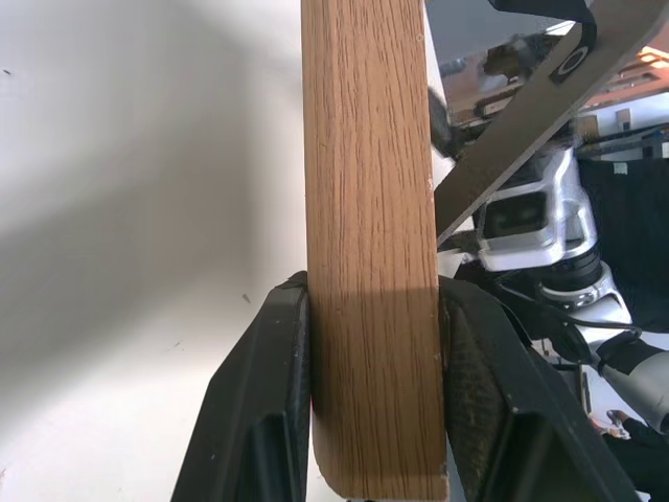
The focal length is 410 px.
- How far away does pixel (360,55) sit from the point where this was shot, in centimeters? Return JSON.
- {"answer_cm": 8.7}
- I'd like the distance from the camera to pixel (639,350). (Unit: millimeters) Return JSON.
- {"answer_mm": 358}
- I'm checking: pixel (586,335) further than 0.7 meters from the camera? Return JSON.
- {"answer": false}
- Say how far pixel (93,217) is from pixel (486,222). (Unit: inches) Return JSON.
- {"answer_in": 7.2}
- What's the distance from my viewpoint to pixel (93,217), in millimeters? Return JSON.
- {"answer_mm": 141}
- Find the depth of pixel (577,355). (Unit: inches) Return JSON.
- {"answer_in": 14.6}
